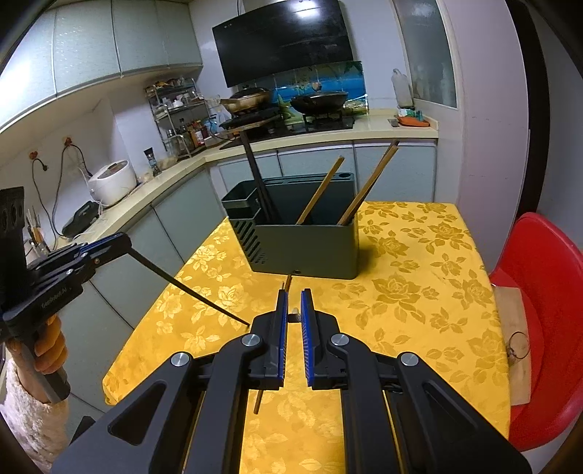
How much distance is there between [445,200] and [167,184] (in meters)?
1.227

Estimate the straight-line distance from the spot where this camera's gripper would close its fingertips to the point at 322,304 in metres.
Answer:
0.234

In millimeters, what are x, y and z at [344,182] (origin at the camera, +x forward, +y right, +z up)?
(311, 78, 87)

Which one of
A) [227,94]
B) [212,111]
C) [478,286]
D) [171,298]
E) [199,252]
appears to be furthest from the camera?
[212,111]

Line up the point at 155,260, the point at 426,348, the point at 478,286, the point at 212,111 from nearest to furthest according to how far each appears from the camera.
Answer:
the point at 426,348 → the point at 478,286 → the point at 155,260 → the point at 212,111

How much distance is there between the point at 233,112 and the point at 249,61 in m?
0.402

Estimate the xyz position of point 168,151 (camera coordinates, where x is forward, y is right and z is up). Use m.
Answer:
(1.282, -0.841, 0.620)

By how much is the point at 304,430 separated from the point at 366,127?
43.04 inches

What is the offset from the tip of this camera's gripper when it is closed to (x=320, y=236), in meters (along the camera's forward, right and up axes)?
(0.205, 0.042, 0.045)

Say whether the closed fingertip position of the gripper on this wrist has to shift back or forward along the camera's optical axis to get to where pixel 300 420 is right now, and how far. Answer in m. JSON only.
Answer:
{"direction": "forward", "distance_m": 0.079}

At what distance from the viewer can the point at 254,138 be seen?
3.720 ft

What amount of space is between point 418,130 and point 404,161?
0.161 metres

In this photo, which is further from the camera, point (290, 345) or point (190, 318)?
point (190, 318)

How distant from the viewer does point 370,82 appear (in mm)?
1085

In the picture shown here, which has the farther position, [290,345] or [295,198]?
[295,198]

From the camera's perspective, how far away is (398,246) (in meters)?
0.410

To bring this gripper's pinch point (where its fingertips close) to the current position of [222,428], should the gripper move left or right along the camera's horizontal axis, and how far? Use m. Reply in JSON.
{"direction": "left", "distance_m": 0.018}

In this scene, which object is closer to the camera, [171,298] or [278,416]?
[278,416]

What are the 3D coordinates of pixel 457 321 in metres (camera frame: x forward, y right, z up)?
(0.251, 0.249, -0.118)

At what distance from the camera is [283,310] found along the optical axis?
0.100 metres

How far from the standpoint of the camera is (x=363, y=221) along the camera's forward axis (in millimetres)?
504

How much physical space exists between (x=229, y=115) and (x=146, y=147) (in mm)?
648

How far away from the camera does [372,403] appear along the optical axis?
0.156 ft

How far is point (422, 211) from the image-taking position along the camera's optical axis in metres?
0.482

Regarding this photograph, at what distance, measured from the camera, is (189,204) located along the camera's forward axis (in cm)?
106.9

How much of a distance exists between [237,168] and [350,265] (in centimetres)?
96.7

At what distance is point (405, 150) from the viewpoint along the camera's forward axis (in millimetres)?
830
